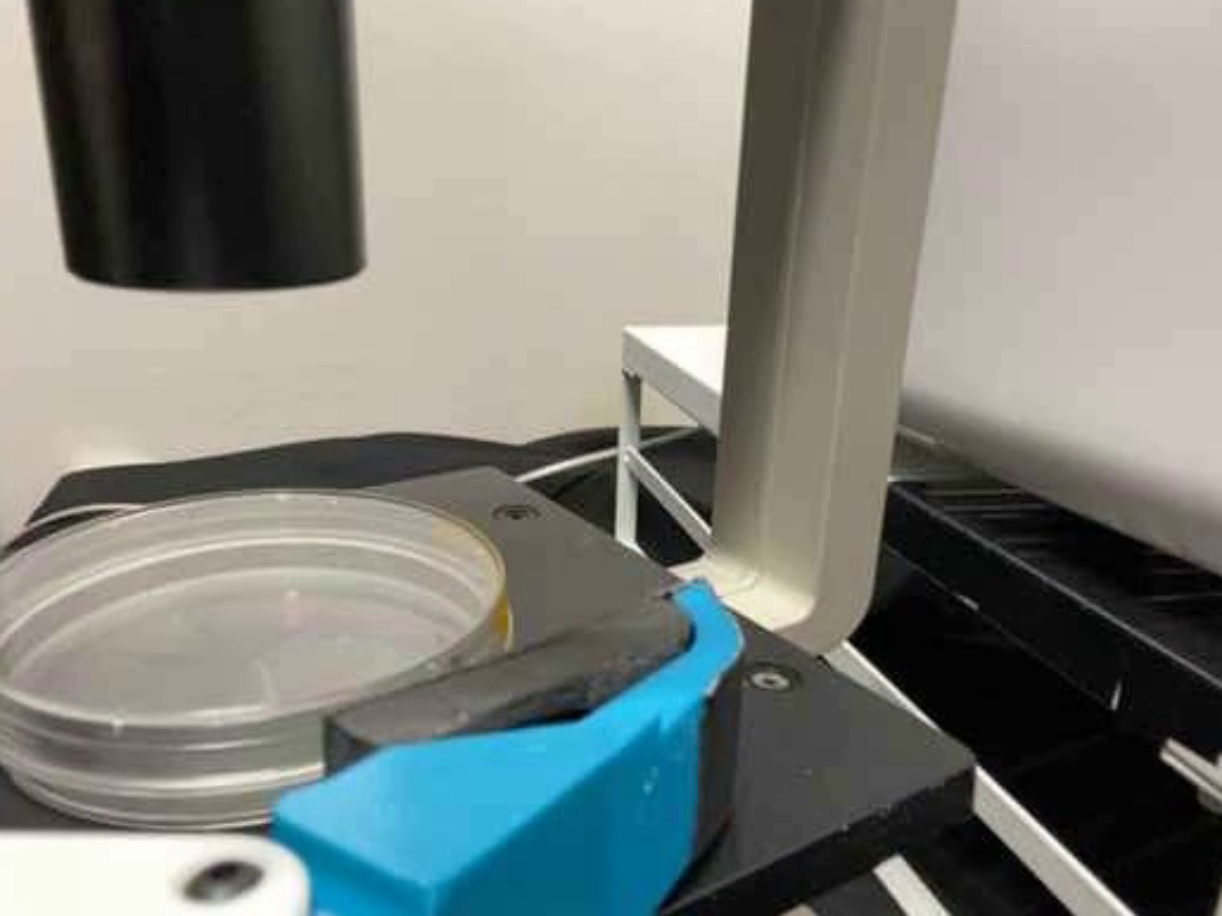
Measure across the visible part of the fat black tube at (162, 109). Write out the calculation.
Real span ≈ 4.1 cm
Opposite edges: (46, 116), (354, 99)
Span in the image = √((354 - 46)² + (116 - 99)²) = 308 px
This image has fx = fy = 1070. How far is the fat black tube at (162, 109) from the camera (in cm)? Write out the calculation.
Distance = focal length × real span / span in the image = 1070 × 4.1 / 308 = 14.2 cm
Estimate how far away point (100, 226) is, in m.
0.15
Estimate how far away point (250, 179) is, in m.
0.14
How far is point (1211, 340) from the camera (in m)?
0.28
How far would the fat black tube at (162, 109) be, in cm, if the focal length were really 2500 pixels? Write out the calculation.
Distance = focal length × real span / span in the image = 2500 × 4.1 / 308 = 33.3 cm
